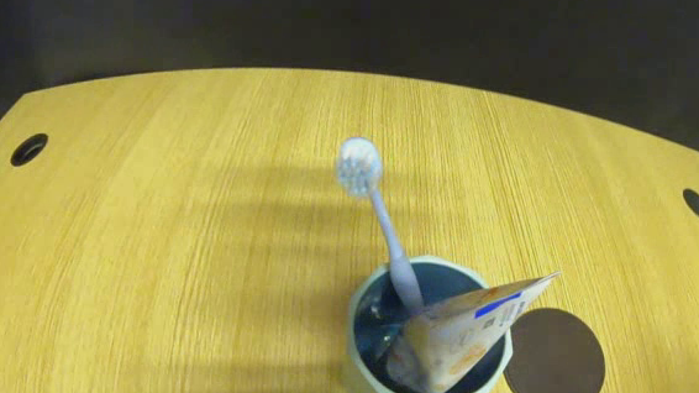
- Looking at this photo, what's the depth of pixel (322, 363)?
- approx. 246 millimetres
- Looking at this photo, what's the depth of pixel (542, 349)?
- approx. 251 millimetres
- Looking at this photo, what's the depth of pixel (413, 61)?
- approx. 460 millimetres
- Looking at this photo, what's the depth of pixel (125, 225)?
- approx. 321 millimetres
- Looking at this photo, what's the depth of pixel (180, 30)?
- approx. 419 millimetres
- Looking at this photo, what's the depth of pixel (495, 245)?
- approx. 322 millimetres
